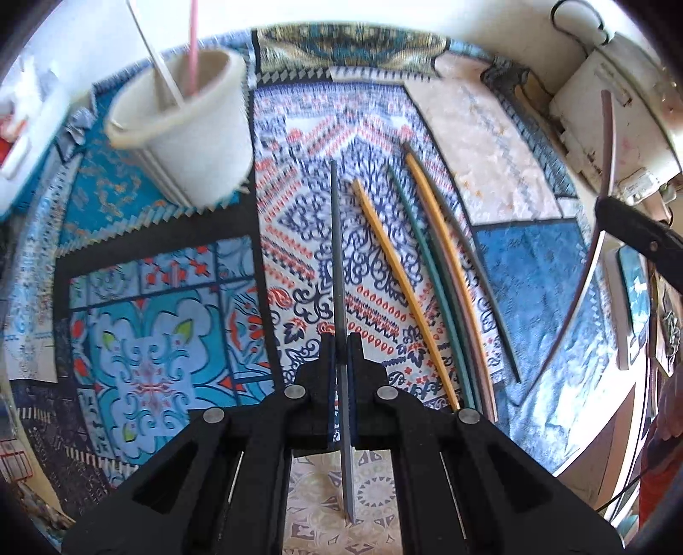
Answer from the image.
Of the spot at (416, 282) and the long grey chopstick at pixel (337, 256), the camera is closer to the long grey chopstick at pixel (337, 256).
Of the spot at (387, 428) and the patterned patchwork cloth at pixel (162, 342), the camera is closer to the spot at (387, 428).
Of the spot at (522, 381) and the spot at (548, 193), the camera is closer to the spot at (522, 381).
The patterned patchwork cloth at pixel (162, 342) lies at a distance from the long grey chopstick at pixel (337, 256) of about 13.6 centimeters.
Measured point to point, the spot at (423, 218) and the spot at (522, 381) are 16.8 centimeters apart.
